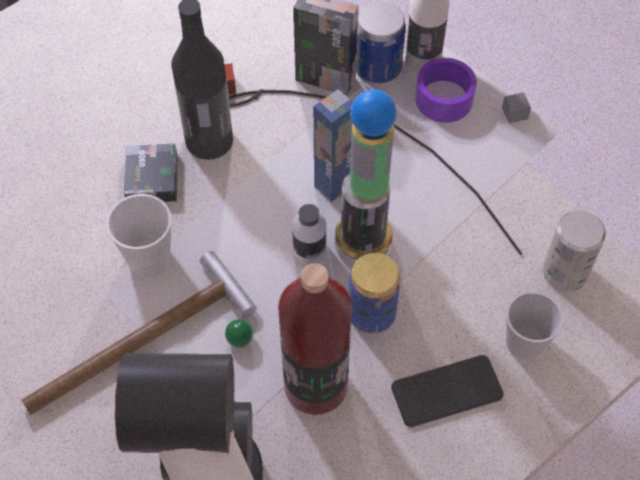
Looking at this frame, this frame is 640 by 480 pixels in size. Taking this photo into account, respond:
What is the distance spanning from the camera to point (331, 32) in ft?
5.390

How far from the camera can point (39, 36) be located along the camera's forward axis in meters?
1.824

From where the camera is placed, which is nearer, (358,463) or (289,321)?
(289,321)

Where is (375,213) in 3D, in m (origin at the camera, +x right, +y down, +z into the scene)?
(0.075, -0.036, 1.480)

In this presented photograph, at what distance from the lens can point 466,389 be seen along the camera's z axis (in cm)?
148.8

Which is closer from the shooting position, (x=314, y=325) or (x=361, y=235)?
(x=314, y=325)

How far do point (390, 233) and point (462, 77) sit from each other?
0.323 m

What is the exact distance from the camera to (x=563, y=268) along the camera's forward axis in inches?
59.94

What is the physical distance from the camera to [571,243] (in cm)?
147.4

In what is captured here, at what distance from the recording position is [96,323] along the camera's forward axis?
1.550 metres

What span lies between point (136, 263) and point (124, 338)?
0.357 feet

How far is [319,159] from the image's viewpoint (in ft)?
5.210

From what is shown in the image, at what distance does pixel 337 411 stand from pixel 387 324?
0.463ft

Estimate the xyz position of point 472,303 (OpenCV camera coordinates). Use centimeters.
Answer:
(21.9, 9.1, 156.5)

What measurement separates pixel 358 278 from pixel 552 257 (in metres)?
0.288

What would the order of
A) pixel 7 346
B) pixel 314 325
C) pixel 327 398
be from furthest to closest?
1. pixel 7 346
2. pixel 327 398
3. pixel 314 325

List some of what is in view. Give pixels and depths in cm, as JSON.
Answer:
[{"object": "hammer", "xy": [148, 332], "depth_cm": 151.5}, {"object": "box", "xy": [332, 143], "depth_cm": 152.2}]

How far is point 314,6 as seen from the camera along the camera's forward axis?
1.629 meters
